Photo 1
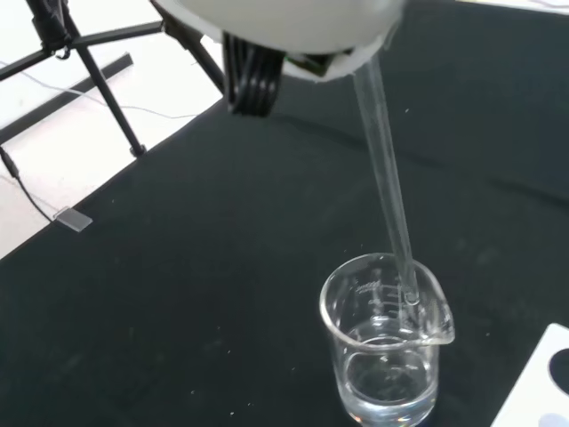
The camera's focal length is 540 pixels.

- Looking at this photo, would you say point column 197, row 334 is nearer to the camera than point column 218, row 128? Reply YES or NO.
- YES
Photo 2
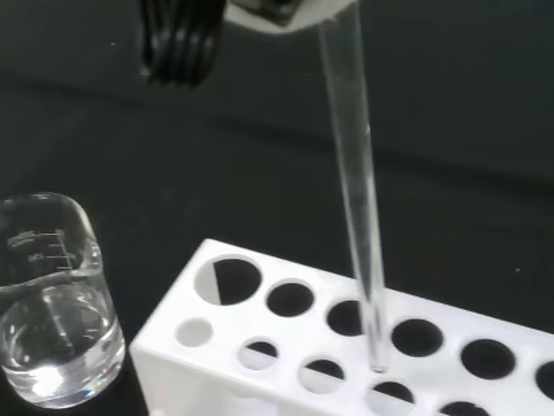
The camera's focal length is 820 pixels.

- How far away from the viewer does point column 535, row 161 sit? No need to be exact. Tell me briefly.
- 548 millimeters from the camera.
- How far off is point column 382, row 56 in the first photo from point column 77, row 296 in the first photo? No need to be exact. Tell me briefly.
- Estimated: 466 millimeters.
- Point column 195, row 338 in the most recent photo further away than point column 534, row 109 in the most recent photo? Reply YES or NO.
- NO
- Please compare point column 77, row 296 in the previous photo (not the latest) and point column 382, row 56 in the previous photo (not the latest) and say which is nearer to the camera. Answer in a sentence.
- That's point column 77, row 296 in the previous photo (not the latest).
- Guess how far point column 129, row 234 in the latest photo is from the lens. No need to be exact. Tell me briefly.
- Somewhere near 527 millimeters.
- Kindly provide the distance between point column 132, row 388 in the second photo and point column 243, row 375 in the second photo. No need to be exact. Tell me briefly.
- roughly 130 millimeters
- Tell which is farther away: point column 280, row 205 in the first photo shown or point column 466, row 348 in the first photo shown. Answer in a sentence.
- Point column 280, row 205 in the first photo shown lies farther out.
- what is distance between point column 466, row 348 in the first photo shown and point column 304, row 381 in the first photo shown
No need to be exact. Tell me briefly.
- About 116 millimeters apart.
